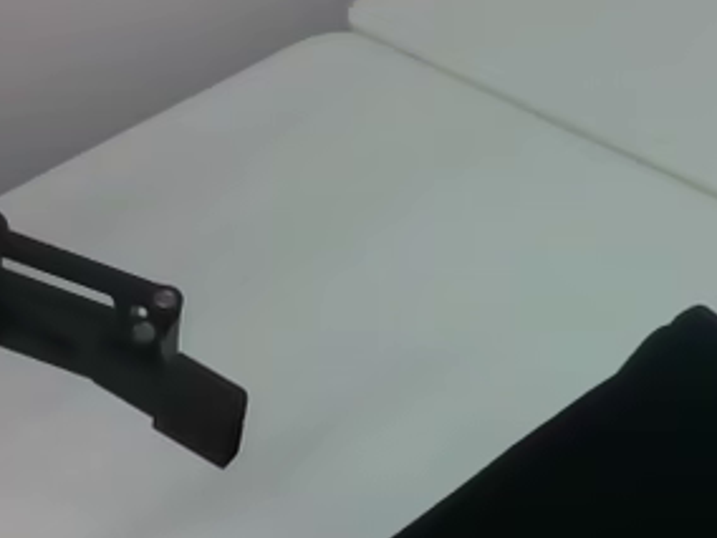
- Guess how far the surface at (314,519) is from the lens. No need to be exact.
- The depth is 50 centimeters.
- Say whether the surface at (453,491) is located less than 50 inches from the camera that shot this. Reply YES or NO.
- YES
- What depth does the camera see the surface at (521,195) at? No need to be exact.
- The camera is 63 centimeters from the surface at (521,195).
